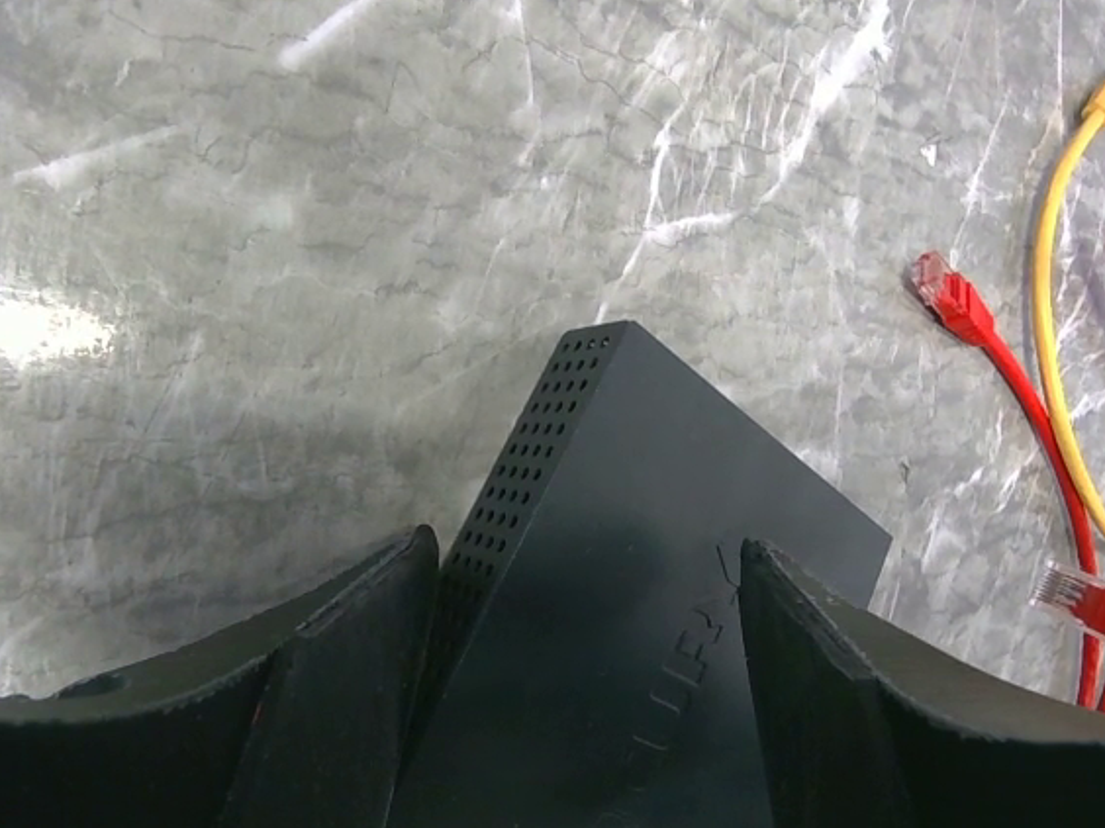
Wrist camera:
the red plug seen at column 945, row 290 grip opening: 0.6 in
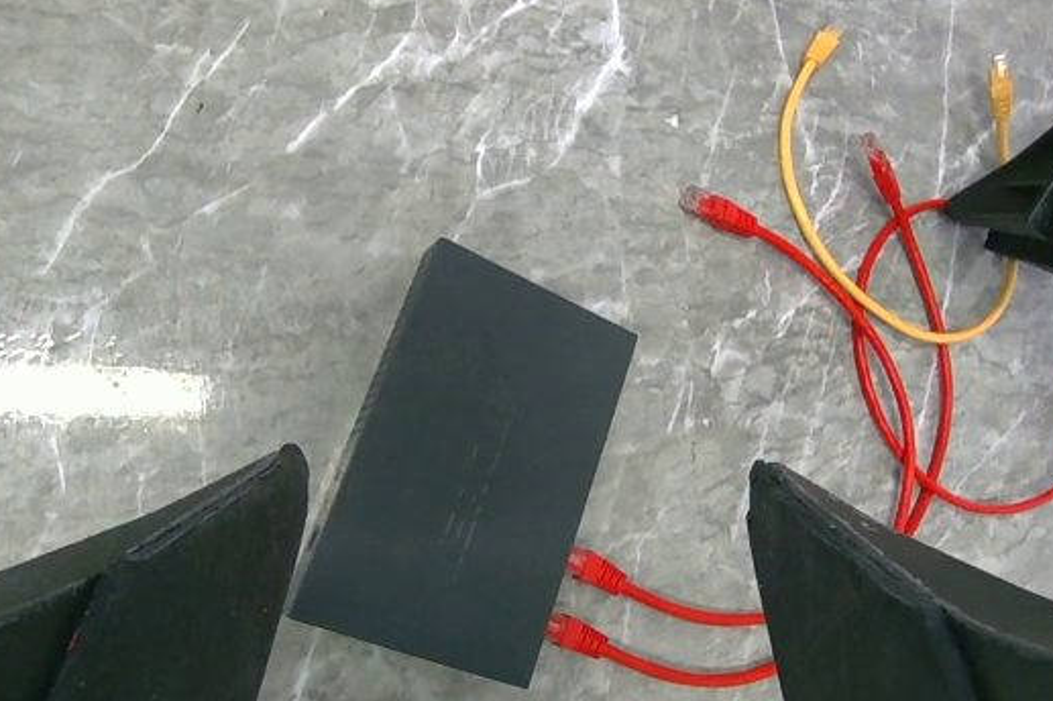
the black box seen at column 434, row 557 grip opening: 4.0 in
